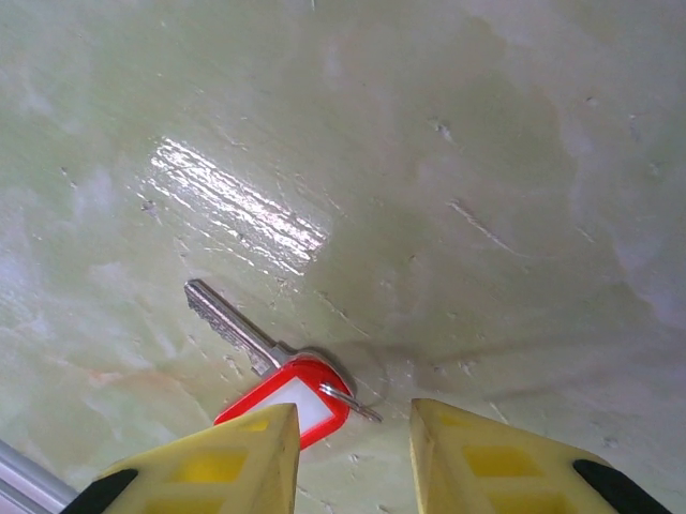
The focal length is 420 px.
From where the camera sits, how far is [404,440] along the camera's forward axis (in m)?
0.111

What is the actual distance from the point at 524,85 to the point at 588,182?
0.023 meters

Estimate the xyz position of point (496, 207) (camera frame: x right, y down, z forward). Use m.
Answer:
(0.031, -0.010, 0.086)

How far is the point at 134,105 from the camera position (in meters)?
0.098

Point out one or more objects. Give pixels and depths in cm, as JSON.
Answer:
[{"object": "table", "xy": [482, 161], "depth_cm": 8.4}, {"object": "red-tagged key", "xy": [274, 369], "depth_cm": 11.1}]

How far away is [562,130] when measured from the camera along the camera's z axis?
7.9 cm

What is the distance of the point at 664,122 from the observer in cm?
7.5

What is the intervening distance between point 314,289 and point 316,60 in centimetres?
5.1

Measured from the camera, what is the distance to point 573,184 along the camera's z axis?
0.082 metres

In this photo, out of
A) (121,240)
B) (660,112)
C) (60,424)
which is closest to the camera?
(660,112)

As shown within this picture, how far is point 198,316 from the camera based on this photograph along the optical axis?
11.3 cm

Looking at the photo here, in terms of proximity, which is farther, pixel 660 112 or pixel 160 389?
pixel 160 389

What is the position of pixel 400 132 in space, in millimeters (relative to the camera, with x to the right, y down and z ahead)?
(11, -26, 86)

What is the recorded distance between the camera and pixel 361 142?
0.290ft

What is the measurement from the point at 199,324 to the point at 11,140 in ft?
0.227

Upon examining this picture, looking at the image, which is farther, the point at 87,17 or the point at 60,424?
the point at 60,424

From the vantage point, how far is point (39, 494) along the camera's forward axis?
0.160 meters

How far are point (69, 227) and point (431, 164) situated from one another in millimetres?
98
